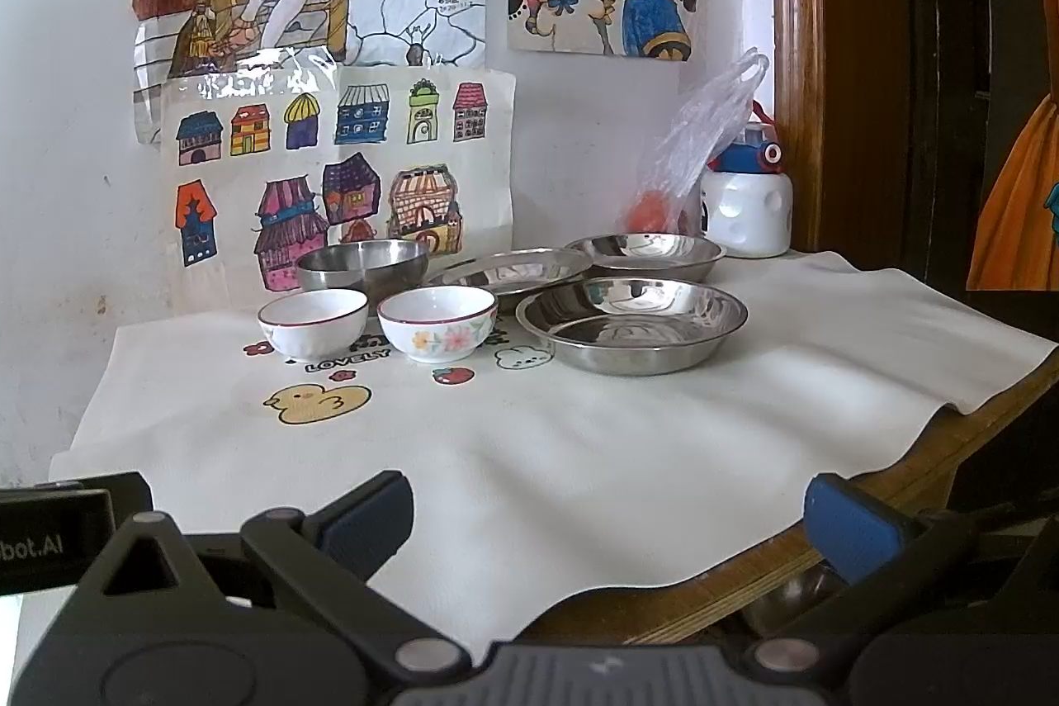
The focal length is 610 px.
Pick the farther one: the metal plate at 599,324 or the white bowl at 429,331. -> The metal plate.
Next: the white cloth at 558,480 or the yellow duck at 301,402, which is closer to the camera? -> The white cloth is the nearer one.
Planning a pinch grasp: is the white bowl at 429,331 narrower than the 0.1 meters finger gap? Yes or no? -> Yes.
